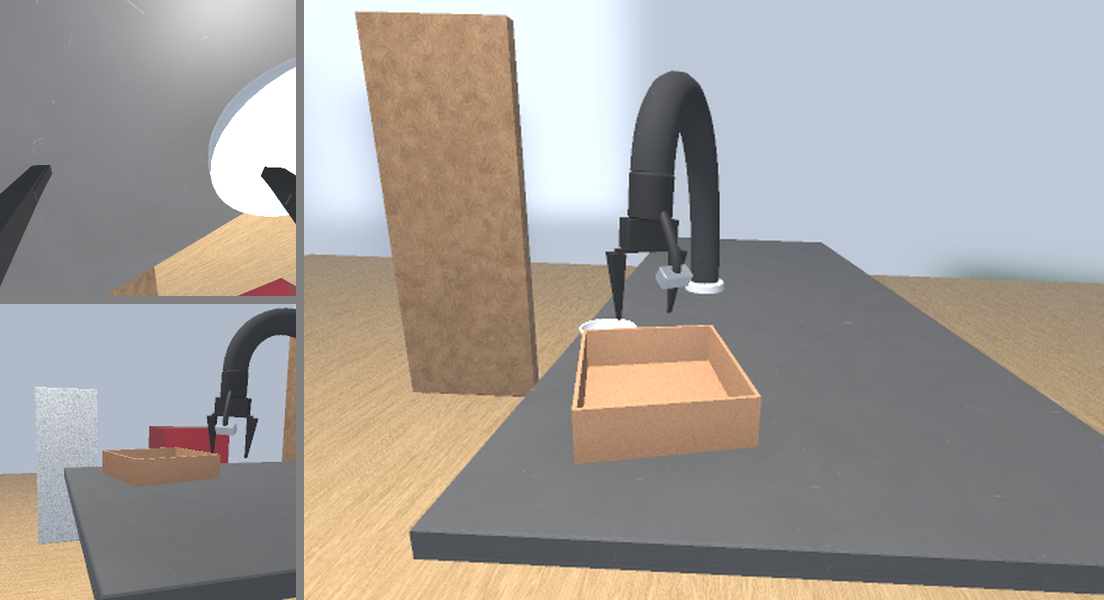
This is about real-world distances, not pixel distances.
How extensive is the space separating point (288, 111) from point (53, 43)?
123 millimetres

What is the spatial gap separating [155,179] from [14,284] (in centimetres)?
20.2

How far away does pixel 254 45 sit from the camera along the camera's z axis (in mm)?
98

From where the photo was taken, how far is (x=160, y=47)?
0.09 m

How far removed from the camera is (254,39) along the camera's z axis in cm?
9.7

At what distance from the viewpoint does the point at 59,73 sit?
94 millimetres

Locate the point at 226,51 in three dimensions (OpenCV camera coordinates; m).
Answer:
(0.036, -0.045, 0.098)

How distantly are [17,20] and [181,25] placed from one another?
7.0 centimetres

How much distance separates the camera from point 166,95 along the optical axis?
10.7 cm

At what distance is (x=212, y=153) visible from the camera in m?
0.09

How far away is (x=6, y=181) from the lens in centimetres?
12.8

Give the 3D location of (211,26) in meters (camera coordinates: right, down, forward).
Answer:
(0.027, -0.053, 0.092)

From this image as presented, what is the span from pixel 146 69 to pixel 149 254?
6.53 inches

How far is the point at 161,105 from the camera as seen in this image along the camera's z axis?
0.360 ft

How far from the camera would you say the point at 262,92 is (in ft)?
0.25

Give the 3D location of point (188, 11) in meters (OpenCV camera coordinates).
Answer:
(0.017, -0.058, 0.087)

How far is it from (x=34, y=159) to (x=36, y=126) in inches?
0.95
